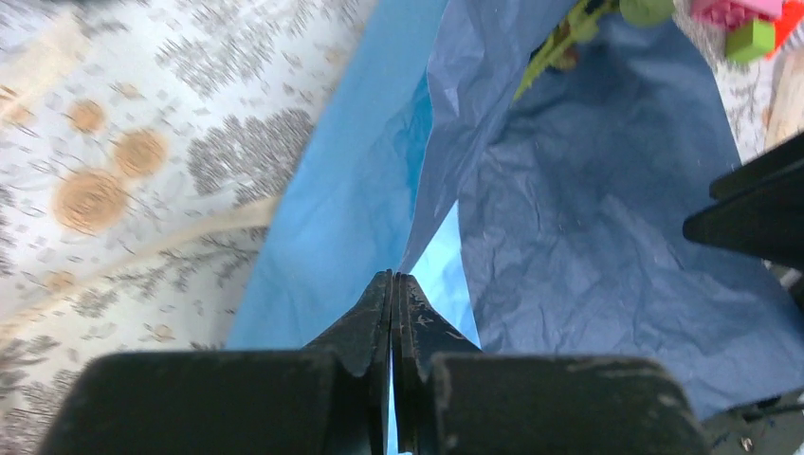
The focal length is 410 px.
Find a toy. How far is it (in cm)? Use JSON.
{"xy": [752, 40], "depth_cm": 36.5}
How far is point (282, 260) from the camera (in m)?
0.266
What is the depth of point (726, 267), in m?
0.337
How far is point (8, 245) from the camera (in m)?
0.240
